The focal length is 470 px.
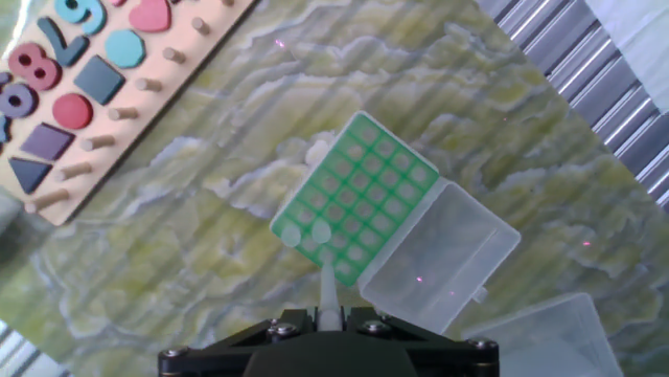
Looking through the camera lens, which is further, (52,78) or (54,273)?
(54,273)

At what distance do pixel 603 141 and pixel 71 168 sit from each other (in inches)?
22.07

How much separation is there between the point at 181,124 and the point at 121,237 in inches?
5.56

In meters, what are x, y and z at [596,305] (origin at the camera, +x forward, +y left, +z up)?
(0.562, -0.306, -0.143)

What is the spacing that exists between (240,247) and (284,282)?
6.3 centimetres

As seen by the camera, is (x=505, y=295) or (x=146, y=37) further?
(x=505, y=295)

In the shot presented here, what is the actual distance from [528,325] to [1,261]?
598 mm

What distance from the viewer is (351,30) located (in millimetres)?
492

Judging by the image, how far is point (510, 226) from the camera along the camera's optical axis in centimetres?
52.8

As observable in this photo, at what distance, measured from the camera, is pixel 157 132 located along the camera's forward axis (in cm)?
49.9

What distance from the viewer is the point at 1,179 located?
49.0 cm

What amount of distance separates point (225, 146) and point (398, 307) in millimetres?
267

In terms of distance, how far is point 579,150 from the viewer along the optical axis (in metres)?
0.528

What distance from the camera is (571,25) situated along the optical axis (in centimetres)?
50.5

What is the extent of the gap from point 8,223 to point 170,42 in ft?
0.841

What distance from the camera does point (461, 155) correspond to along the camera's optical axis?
521 mm

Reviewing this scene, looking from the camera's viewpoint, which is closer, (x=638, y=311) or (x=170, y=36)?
(x=170, y=36)

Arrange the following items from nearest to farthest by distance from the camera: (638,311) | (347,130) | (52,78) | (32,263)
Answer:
(347,130)
(52,78)
(32,263)
(638,311)

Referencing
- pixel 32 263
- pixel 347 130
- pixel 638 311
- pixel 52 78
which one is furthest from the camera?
pixel 638 311

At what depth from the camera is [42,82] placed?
466 mm

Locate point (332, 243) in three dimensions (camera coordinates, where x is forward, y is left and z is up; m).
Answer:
(0.389, 0.004, -0.049)

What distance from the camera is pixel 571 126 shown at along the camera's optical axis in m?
0.522

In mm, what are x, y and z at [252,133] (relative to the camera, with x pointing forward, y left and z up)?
(505, 91, 54)
